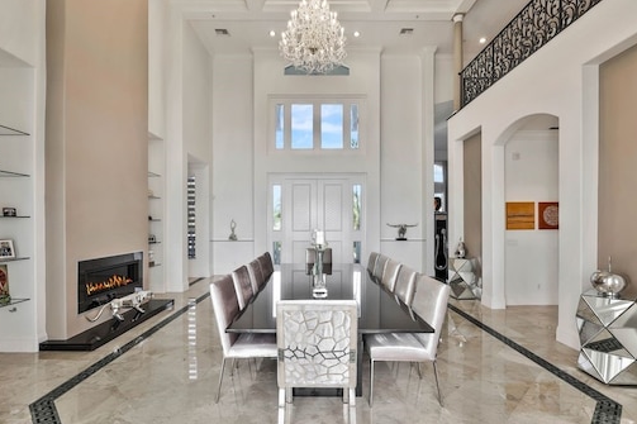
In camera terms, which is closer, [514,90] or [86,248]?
[86,248]

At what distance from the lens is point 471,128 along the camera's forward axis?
19.3ft

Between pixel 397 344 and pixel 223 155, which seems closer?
pixel 397 344

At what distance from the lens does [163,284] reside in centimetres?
636

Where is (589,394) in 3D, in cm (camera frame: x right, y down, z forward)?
(199, 134, 268)

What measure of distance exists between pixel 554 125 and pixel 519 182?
0.86 m

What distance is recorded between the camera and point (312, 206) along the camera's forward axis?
26.2 feet

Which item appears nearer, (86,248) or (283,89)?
(86,248)

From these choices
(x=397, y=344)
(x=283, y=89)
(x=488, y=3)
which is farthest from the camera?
(x=283, y=89)

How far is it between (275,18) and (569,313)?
21.0ft

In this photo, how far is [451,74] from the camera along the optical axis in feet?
27.3

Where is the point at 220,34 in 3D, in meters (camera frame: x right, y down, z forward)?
(-1.93, -3.48, 7.45)

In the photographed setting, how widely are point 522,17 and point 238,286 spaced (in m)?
4.96

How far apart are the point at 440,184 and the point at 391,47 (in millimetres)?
5838

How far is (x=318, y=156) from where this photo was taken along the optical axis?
26.3 ft

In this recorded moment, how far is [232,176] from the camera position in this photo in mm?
8190

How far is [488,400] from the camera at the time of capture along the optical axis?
102 inches

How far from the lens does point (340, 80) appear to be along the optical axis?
807 centimetres

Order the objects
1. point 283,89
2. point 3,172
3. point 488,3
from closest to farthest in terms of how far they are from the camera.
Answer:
point 3,172 → point 488,3 → point 283,89

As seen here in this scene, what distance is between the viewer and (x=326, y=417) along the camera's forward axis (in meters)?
2.35

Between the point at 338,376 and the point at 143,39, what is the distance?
5043 millimetres

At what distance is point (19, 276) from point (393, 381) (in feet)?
11.8

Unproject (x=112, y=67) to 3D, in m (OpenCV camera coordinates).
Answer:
(-2.40, -1.67, 4.37)
